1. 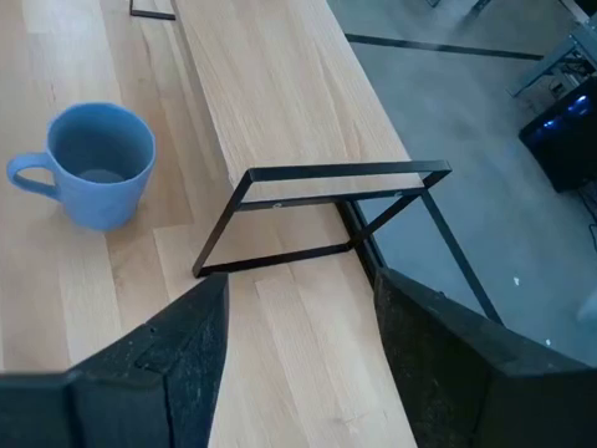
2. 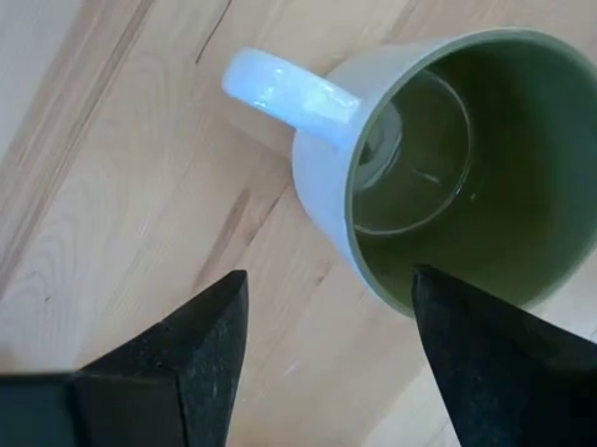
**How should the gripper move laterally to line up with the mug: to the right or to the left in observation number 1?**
left

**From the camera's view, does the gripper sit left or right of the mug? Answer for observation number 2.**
left

